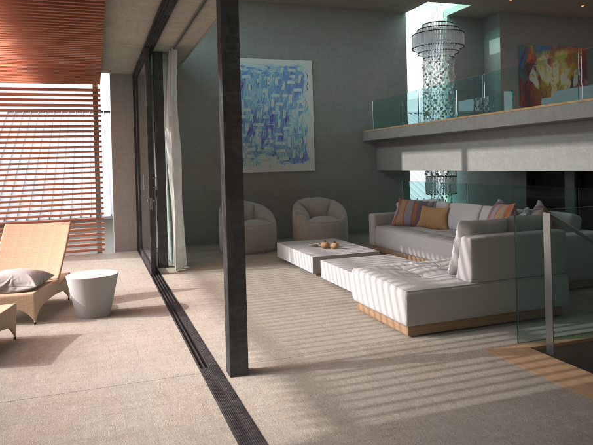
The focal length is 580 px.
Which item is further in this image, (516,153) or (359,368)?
(516,153)

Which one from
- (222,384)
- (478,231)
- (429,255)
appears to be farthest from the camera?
(429,255)

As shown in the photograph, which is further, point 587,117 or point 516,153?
point 516,153

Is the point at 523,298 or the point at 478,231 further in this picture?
the point at 478,231

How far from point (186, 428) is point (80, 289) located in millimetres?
2658

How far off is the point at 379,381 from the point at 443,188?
6778mm

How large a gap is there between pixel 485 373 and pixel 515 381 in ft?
0.64

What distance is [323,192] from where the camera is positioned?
10848 millimetres

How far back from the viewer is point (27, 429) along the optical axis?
10.6 feet

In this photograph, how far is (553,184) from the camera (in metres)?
9.30

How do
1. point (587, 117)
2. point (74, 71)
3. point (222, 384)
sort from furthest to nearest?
1. point (74, 71)
2. point (587, 117)
3. point (222, 384)

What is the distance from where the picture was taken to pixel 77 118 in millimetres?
16990

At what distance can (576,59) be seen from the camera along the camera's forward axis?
6.27m

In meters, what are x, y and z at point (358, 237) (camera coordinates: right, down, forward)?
(1.13, 0.26, 10.62)

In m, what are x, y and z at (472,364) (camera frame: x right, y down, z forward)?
(1.18, 0.94, 3.97)

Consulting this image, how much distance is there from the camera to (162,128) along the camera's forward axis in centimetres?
781

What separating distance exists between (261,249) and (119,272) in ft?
7.14

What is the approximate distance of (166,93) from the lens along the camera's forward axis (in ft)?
26.3

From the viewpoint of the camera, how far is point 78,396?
12.0ft

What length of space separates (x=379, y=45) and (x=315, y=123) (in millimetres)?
2058

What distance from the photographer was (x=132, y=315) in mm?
5599

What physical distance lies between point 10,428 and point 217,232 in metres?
7.06

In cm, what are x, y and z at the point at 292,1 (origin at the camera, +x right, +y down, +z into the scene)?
(-7, -398, 1011)
